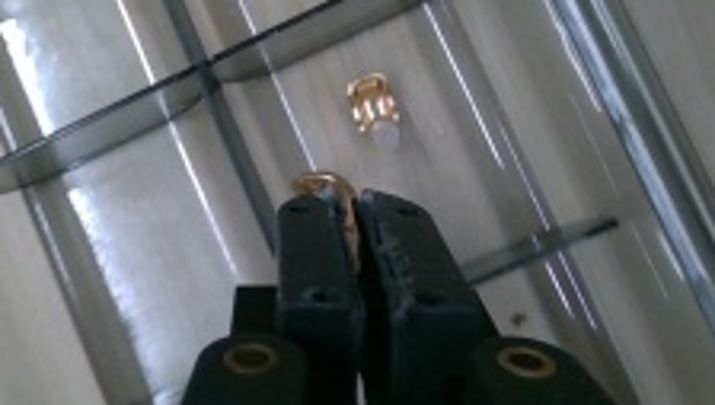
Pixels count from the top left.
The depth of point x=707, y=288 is 0.114 metres.
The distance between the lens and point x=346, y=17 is 0.144 metres.
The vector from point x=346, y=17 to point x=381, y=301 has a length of 0.082 metres.
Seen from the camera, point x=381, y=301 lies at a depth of 0.080 metres.
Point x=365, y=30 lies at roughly 0.156 metres from the camera.
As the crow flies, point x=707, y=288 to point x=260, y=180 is 0.089 metres.
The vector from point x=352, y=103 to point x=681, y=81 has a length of 0.070 metres.
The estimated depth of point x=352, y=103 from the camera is 0.154 metres.
